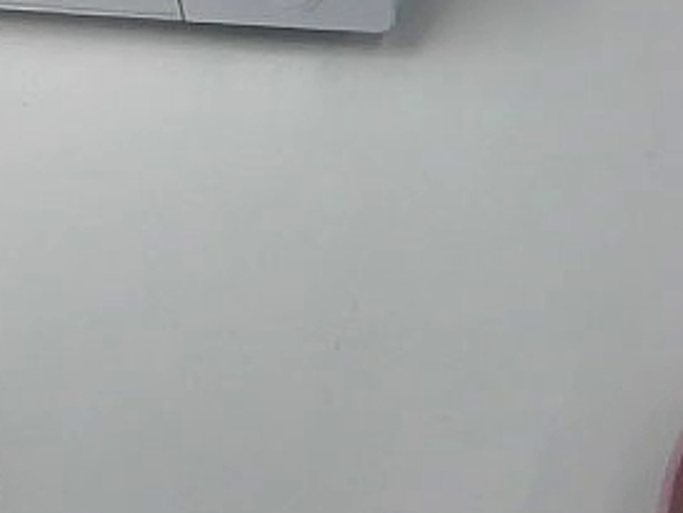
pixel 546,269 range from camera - 18 in
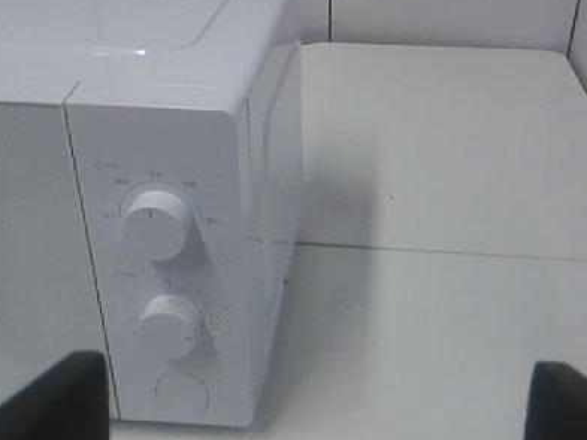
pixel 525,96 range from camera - 39 in
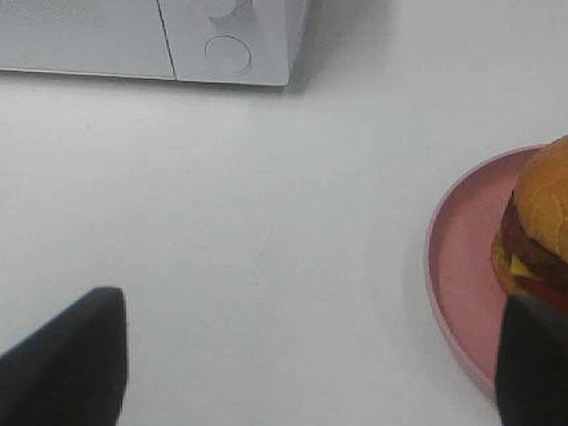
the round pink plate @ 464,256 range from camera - 16 in
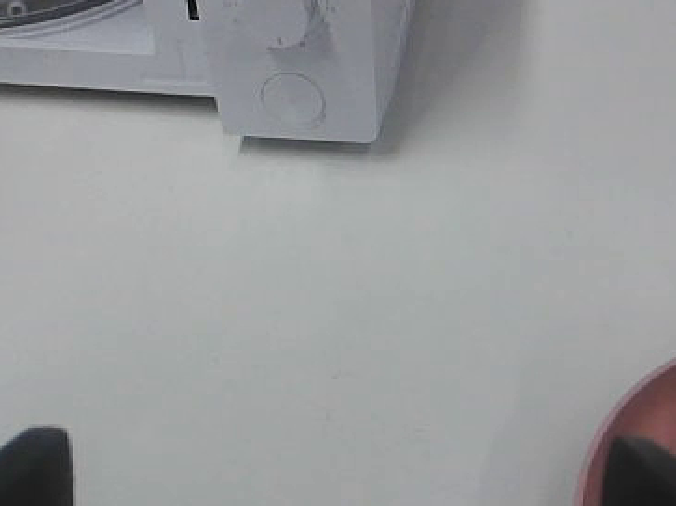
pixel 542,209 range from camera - 20 in
